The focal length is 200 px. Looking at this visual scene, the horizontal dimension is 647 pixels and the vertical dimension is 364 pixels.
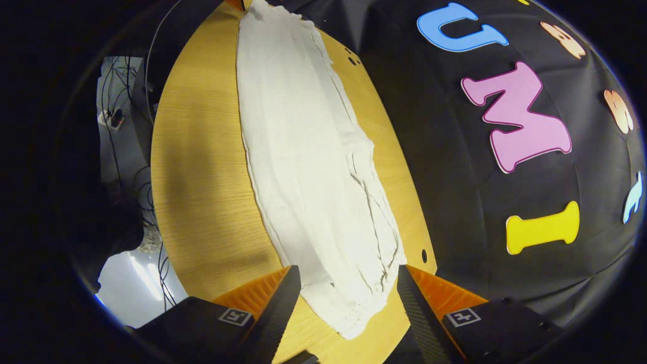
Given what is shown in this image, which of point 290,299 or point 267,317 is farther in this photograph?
point 290,299

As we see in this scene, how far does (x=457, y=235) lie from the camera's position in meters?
0.606

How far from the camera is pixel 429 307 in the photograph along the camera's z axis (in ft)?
0.242

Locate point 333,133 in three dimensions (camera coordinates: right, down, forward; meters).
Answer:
(0.017, -0.100, 0.351)

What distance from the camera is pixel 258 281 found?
0.377 ft

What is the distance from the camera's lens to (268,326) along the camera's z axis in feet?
0.232

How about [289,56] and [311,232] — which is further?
[289,56]

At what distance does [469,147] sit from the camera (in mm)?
523

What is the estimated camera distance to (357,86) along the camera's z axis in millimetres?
617

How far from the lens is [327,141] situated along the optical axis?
330mm

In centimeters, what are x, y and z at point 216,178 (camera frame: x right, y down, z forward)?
(-11.2, -0.4, 18.6)

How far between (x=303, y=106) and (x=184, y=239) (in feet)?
0.911

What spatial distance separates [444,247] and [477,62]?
812 millimetres

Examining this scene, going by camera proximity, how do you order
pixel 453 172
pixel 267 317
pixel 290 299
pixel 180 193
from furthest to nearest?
1. pixel 453 172
2. pixel 180 193
3. pixel 290 299
4. pixel 267 317

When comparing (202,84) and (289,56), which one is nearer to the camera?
(202,84)

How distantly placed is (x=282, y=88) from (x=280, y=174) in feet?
0.551

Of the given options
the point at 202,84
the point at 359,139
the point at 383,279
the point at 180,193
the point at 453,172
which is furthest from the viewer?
the point at 453,172

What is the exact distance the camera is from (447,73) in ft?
1.656

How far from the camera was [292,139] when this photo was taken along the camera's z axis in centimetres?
27.4

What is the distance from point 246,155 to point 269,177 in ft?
0.129

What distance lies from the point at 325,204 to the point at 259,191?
104 mm

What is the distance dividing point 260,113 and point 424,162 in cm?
63.8

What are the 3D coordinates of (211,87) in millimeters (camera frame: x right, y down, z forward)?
(-150, -136, 200)
